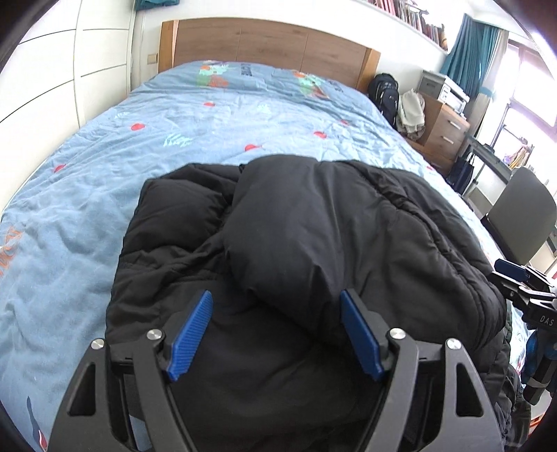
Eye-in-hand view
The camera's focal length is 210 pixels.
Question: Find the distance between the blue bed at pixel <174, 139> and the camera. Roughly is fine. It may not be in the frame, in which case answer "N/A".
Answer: 42 cm

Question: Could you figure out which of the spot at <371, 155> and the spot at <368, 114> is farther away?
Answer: the spot at <368, 114>

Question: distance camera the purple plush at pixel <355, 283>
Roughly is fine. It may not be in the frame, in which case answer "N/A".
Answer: N/A

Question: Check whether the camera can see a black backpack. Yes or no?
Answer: yes

